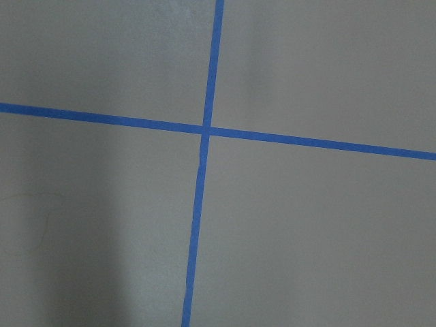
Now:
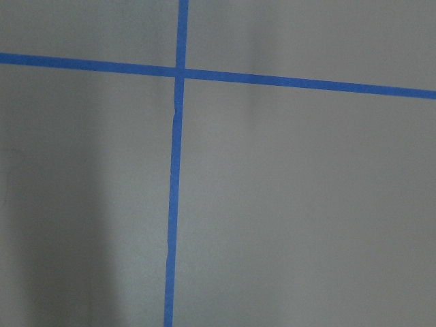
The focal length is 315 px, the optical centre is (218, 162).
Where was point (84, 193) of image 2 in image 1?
[114, 234]
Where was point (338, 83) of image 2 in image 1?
[345, 143]
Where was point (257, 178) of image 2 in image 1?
[270, 226]
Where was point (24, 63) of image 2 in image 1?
[71, 117]
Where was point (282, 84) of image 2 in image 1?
[295, 142]
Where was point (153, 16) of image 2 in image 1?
[185, 81]
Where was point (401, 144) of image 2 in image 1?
[401, 199]
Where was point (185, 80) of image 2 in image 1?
[210, 136]
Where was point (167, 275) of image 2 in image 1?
[183, 313]
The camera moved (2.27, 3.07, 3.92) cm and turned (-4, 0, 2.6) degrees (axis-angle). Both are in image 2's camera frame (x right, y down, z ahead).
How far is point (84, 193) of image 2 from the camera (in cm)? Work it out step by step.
Match in image 1: (114, 234)
Lens distortion: small
Without the rotation = (114, 234) rotated by (4, 0, -2.6) degrees = (118, 216)
Disparity in x = 118 - 84 = 34 px
Pixels from centre = 118 - 218 = -100 px
Depth = (focal length · move right - pixels from centre · move ahead) / disparity = (315 · 2.27 - (-100) · 3.92) / 34 = (715.05 - (-392)) / 34 = 1107.05 / 34 = 32.6 cm
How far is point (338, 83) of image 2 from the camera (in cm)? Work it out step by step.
Match in image 1: (345, 143)
Lens distortion: small
Without the rotation = (345, 143) rotated by (4, 0, -2.6) degrees = (344, 115)
Disparity in y = 115 - 83 = 32 px
Pixels from centre = 115 - 162 = -47 px
Depth = (focal length · move down - pixels from centre · move ahead) / disparity = (315 · 3.07 - (-47) · 3.92) / 32 = (967.05 - (-184.24)) / 32 = 1151.29 / 32 = 36.0 cm
